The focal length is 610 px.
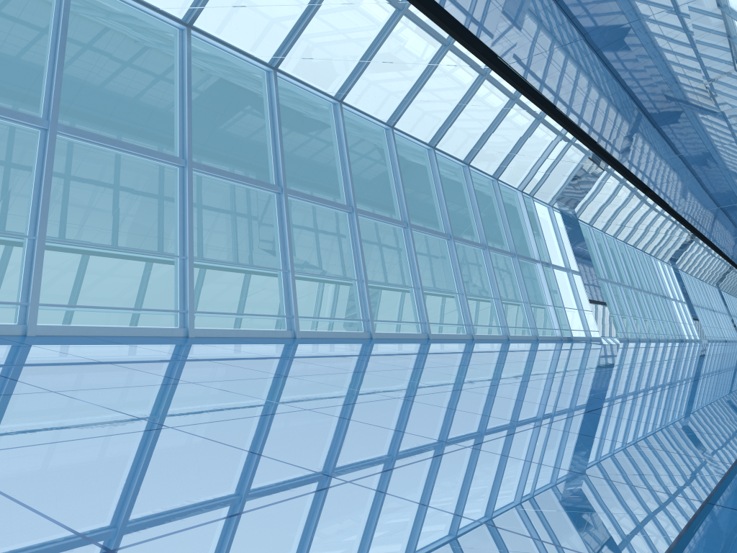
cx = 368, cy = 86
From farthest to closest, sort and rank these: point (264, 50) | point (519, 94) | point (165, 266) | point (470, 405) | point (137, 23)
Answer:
point (137, 23) → point (165, 266) → point (264, 50) → point (519, 94) → point (470, 405)

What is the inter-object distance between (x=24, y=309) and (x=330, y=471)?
16.9 feet

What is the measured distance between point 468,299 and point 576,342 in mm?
18209

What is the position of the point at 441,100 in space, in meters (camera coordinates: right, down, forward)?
(1.23, 0.24, 10.30)

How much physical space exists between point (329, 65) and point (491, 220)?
101 ft

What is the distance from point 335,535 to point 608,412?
3.50m

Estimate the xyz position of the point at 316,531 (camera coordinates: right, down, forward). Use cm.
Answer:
(-15, 125, 171)

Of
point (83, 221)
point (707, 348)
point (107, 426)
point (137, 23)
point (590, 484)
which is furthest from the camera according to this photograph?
point (137, 23)

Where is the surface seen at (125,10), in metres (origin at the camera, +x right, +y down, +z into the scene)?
(-23.79, -7.45, 59.69)

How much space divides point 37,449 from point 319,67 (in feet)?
26.7

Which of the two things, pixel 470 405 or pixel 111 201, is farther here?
pixel 111 201

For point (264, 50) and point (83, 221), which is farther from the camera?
point (83, 221)

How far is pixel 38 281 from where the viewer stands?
6.25 metres

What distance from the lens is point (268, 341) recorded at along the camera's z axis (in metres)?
7.90

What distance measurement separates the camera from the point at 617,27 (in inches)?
276

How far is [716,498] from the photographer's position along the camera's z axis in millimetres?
2420

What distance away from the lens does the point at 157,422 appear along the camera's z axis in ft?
9.32

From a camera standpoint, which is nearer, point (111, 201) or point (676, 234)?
point (676, 234)

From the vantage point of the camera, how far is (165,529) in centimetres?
162

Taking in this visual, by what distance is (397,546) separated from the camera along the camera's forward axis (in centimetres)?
165

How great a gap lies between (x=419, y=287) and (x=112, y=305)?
47.3m

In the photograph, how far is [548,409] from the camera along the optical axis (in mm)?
4349

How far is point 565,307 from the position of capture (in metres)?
18.8
